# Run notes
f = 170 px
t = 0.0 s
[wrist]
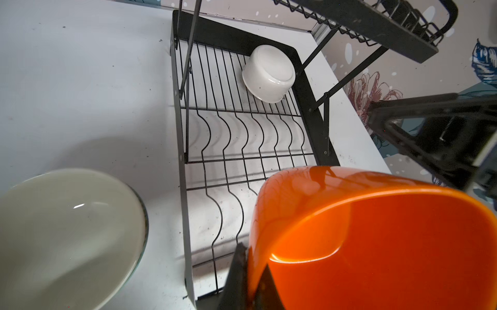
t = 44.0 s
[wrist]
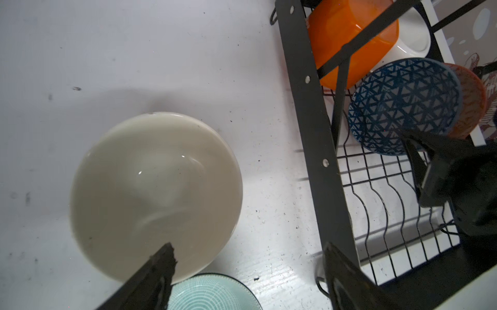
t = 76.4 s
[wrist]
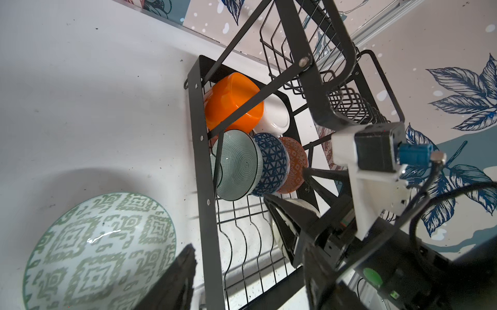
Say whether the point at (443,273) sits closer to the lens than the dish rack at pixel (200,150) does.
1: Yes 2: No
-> 1
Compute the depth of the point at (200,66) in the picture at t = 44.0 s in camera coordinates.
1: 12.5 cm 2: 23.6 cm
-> 2
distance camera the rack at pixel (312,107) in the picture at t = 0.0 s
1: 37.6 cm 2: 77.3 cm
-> 1
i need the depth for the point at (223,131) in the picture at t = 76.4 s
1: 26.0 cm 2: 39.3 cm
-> 1
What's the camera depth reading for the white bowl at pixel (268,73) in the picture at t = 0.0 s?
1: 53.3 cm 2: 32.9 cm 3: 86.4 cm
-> 2
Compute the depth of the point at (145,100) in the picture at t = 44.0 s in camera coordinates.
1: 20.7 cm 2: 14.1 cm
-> 1
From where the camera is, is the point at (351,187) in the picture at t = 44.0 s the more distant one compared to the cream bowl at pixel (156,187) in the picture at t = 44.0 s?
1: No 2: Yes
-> 2
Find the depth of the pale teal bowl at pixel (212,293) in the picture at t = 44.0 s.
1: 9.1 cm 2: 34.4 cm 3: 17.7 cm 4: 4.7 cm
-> 3
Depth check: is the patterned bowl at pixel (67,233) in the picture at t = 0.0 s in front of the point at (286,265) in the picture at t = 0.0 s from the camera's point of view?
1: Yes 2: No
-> 2
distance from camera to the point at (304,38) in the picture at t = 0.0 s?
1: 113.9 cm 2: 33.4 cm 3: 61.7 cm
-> 3
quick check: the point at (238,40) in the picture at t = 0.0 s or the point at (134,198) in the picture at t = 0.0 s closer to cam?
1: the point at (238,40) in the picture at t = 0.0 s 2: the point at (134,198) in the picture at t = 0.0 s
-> 2
